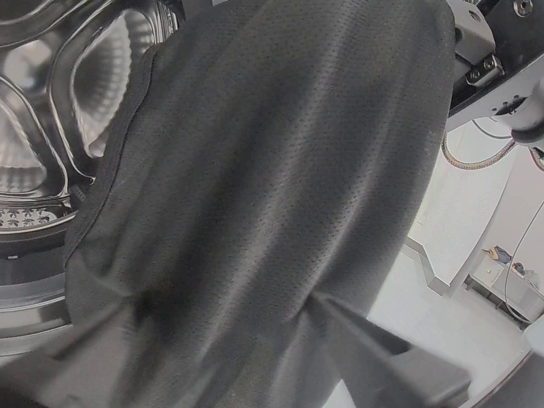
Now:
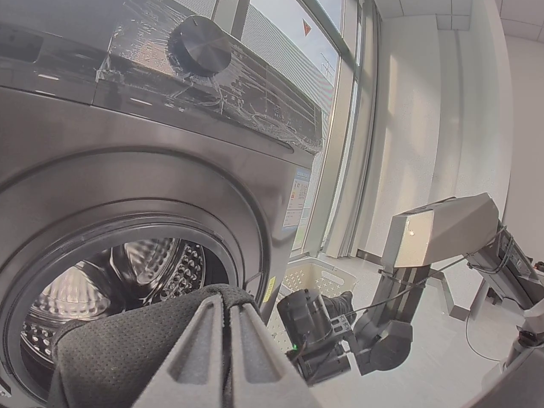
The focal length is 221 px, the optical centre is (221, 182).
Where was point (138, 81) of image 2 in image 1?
out of view
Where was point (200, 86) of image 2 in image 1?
out of view
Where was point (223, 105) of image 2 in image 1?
out of view
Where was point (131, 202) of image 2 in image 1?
out of view
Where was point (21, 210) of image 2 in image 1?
out of view
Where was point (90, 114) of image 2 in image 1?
out of view
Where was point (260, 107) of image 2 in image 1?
out of view
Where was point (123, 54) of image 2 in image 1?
out of view
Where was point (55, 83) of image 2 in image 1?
out of view
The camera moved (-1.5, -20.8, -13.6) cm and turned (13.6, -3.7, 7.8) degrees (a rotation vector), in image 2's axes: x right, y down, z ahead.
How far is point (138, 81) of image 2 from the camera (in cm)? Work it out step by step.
Match in image 1: out of view, so can't triangulate
Depth ~ 16.5 cm
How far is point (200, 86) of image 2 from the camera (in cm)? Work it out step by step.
Match in image 1: out of view, so can't triangulate
Depth ~ 20.0 cm
